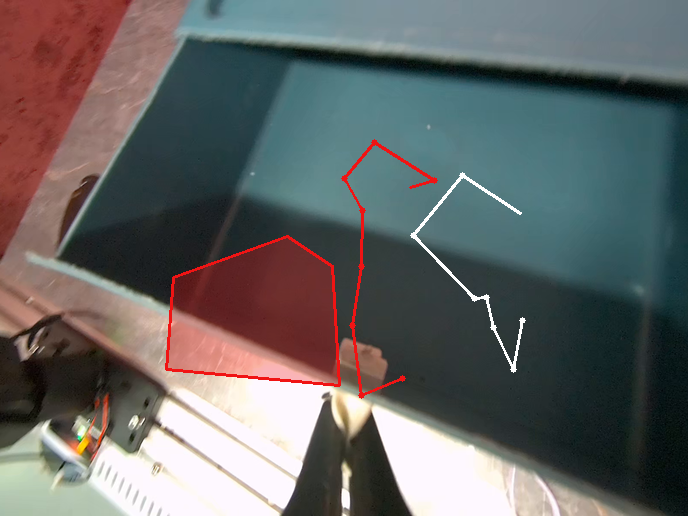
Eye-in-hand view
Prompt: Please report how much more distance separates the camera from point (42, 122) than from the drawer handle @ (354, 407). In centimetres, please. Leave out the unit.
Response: 39.3

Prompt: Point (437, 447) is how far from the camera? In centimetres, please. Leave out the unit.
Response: 25.5

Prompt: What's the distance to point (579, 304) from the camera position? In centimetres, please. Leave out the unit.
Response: 11.0

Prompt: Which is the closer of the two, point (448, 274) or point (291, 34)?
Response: point (291, 34)

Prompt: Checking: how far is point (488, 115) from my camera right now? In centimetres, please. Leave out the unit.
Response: 12.1

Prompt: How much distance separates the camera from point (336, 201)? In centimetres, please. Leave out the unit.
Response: 13.2

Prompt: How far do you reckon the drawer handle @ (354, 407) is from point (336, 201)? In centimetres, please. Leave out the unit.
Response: 8.3

